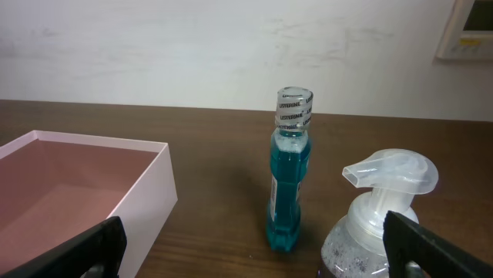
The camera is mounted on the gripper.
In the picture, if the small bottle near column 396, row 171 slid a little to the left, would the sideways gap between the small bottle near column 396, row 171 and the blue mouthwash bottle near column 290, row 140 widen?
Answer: no
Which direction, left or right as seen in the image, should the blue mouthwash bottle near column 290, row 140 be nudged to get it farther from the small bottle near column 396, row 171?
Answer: left
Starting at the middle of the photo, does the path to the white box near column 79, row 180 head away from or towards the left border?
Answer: towards
